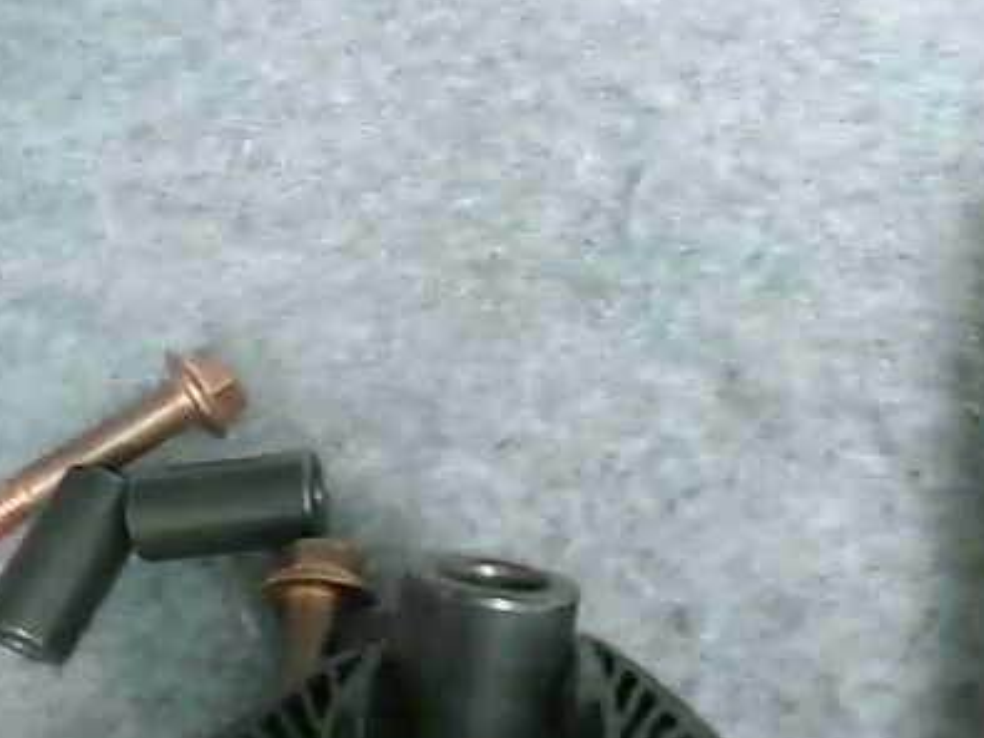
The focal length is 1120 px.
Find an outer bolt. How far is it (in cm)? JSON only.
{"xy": [315, 584], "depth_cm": 19.3}
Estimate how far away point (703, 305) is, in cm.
23.8
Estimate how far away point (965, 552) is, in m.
0.201
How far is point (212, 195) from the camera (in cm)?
26.6
